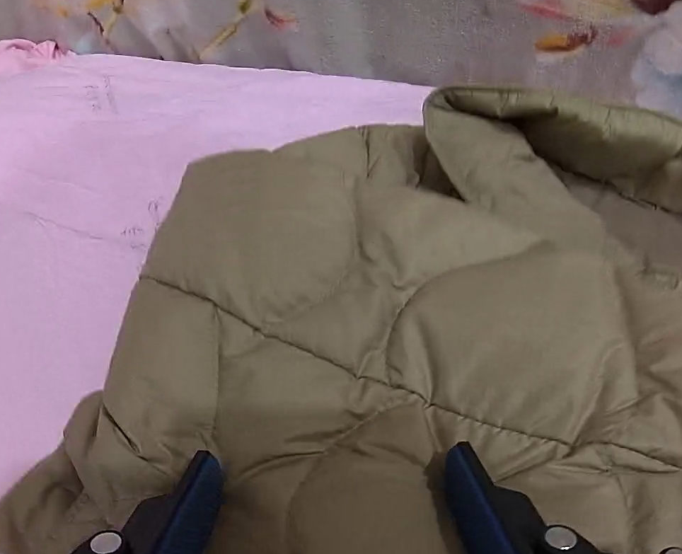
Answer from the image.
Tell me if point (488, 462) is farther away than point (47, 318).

no

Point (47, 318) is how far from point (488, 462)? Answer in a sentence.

The Euclidean distance from point (488, 462) to point (47, 318) measures 185 mm.

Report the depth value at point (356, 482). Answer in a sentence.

From the lens, point (356, 482) is about 92 mm away.

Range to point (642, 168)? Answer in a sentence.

In camera coordinates, point (642, 168) has a depth of 208 mm.

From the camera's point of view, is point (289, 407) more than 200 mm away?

no

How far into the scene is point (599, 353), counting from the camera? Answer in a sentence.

The camera's distance to point (599, 353) comes out to 115 mm.

